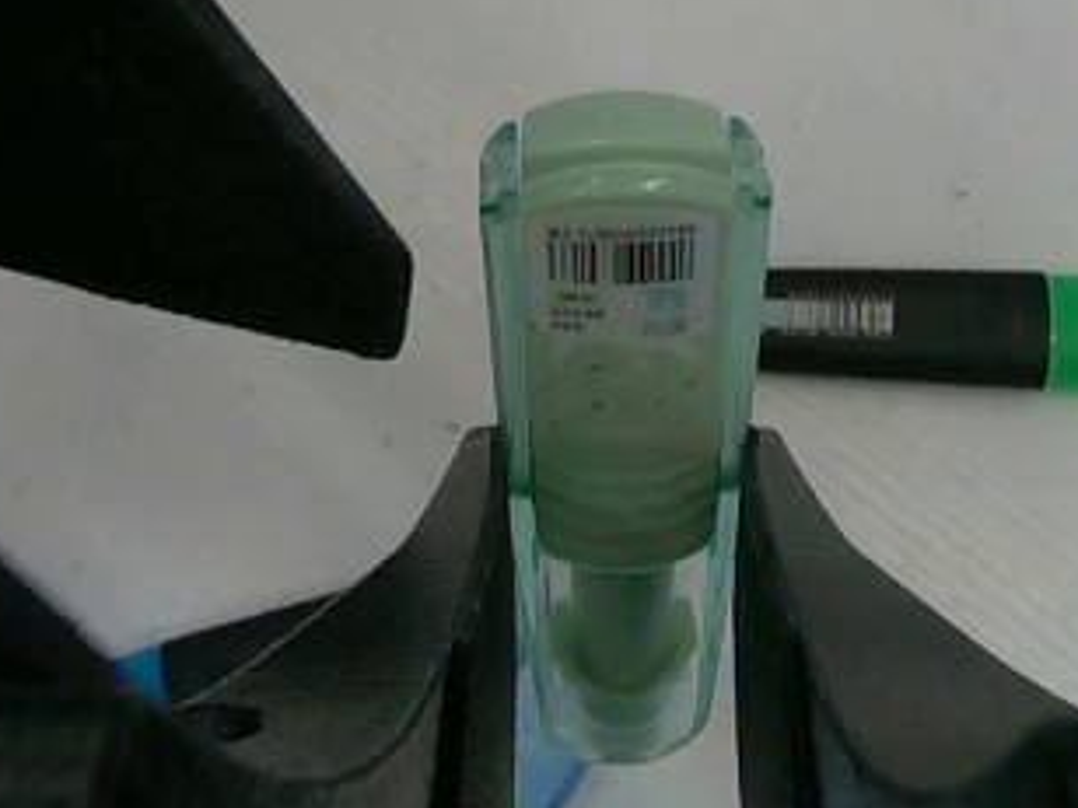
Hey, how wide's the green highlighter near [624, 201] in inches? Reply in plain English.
I'd say 0.9 inches.
